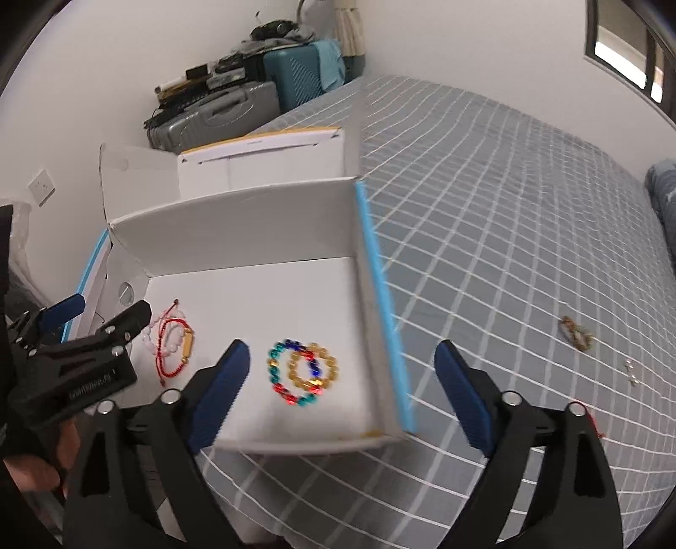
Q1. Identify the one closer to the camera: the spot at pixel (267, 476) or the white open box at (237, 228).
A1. The spot at pixel (267, 476).

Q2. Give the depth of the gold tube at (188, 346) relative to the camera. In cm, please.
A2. 26.1 cm.

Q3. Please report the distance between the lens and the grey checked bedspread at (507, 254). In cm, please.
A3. 35.1 cm.

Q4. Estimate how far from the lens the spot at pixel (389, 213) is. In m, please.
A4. 0.407 m.

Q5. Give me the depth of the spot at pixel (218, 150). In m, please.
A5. 0.420 m.

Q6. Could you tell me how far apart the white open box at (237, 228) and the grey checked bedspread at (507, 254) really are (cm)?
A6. 38.7 cm.

